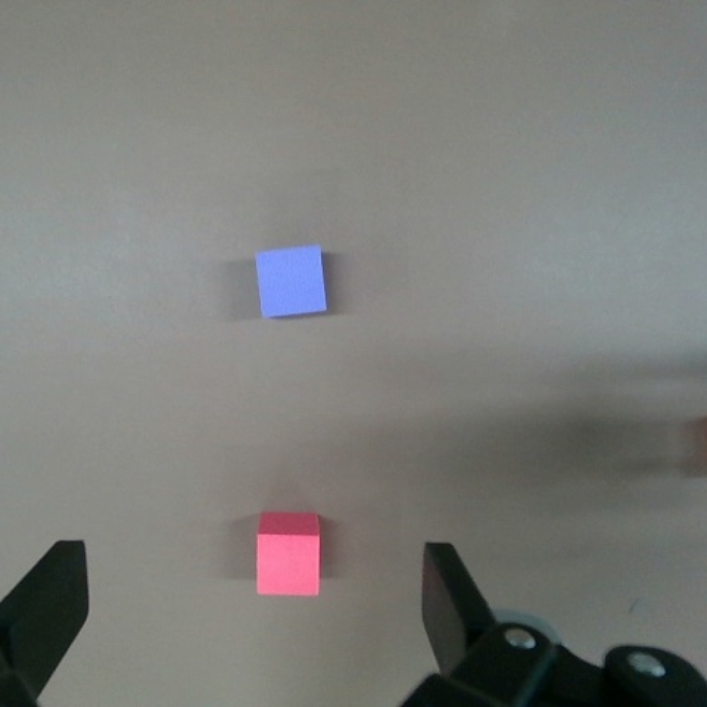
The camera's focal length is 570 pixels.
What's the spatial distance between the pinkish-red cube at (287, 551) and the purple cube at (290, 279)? 26.3 centimeters.
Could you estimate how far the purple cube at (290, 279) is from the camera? 52.2 centimeters.
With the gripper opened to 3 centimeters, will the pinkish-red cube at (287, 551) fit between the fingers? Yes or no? No.
